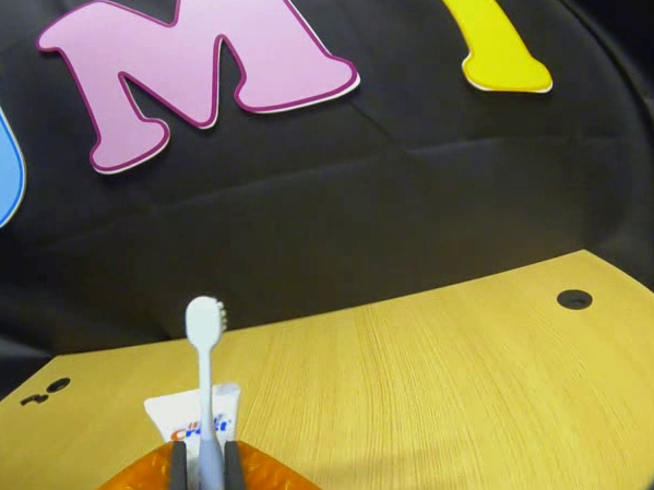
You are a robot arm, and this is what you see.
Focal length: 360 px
[request] Any idea how far the point at (126, 121) is from the point at (7, 461), in inches? No need to be exact. Return JSON.
[reply] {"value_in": 21}
[request] Compare the depth of the point at (245, 417) and the point at (126, 121). Which is farther? Return JSON.
[reply] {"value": "point at (126, 121)"}
[request] Estimate how far from the lens the point at (45, 434) is. I need it in inches. No need to be exact. Return JSON.
[reply] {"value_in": 11}
[request] What's the distance between the point at (245, 417) and the point at (45, 434), in inches? No need to be exact. Return JSON.
[reply] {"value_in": 12}
